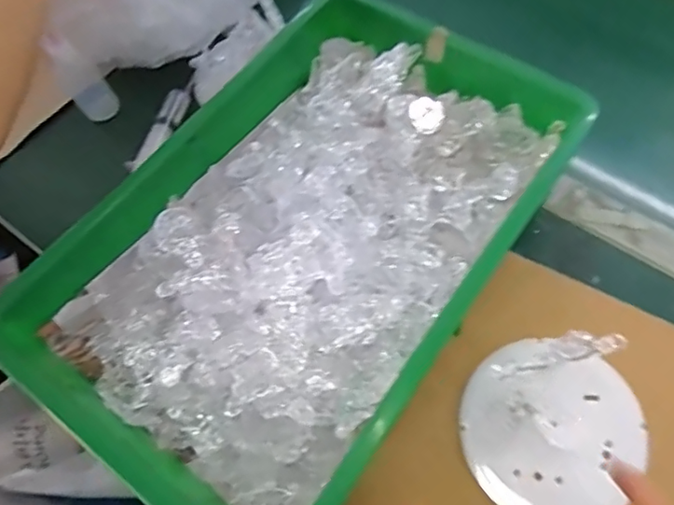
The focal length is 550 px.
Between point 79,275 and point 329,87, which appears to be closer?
point 79,275

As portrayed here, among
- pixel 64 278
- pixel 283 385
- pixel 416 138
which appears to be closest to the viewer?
pixel 283 385

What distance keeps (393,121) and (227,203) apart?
0.16m

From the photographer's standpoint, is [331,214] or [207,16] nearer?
[331,214]

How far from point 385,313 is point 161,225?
0.19 meters

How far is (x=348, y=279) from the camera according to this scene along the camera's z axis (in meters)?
0.42

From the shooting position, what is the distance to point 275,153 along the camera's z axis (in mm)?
477

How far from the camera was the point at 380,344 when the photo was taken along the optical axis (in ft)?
1.32

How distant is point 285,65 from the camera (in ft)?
1.65

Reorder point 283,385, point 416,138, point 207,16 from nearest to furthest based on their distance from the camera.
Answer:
1. point 283,385
2. point 416,138
3. point 207,16

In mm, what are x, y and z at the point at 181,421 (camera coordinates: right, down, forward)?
(-105, 114, 390)

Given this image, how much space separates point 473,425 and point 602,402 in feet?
0.32

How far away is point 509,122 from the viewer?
1.523 ft

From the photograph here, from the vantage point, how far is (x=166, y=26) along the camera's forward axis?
20.05 inches

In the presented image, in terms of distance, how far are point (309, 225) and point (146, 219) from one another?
0.14m

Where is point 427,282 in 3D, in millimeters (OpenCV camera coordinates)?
(72, 23, 431)

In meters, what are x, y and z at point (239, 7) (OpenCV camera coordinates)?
(-0.105, -0.268, 0.605)

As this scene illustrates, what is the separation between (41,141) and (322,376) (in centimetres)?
41.5

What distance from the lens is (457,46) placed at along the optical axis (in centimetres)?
46.6

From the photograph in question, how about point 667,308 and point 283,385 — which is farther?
point 667,308

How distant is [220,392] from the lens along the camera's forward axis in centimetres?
38.7

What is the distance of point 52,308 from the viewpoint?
0.43m

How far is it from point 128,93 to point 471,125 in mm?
378
